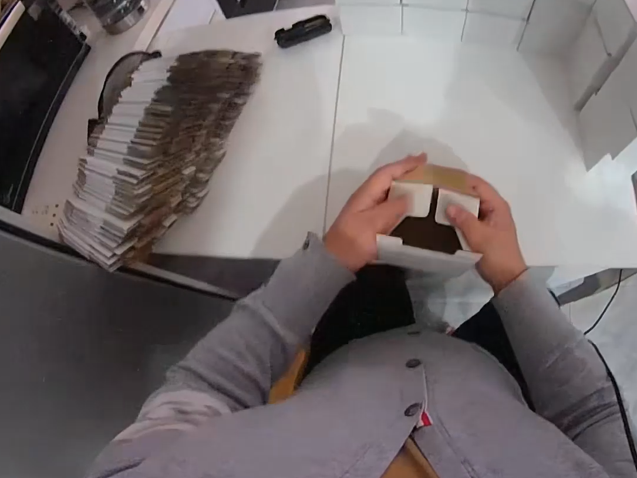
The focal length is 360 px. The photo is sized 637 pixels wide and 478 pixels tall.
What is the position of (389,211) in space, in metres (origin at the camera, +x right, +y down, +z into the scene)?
(0.080, -0.031, 0.406)

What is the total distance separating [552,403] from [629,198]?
38.2 centimetres

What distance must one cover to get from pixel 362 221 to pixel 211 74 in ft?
1.084

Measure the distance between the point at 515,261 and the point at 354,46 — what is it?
472 millimetres

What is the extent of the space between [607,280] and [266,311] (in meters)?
0.822

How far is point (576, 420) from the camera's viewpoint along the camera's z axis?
1.011 feet

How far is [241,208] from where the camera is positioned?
22.16 inches

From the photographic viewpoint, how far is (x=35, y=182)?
2.059 ft

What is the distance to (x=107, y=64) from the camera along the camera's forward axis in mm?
707

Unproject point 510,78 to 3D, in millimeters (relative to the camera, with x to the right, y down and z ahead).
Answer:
(336, -287, 528)

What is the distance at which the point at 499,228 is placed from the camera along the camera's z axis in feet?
1.298

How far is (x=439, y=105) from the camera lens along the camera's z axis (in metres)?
0.557

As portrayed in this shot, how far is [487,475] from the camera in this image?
0.208m

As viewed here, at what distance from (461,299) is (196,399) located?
3.781 ft

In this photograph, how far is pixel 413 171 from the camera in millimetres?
426

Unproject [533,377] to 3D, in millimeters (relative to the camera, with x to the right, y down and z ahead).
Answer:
(261, 175, 362)

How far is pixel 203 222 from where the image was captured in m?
0.571

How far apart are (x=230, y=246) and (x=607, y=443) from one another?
1.935ft
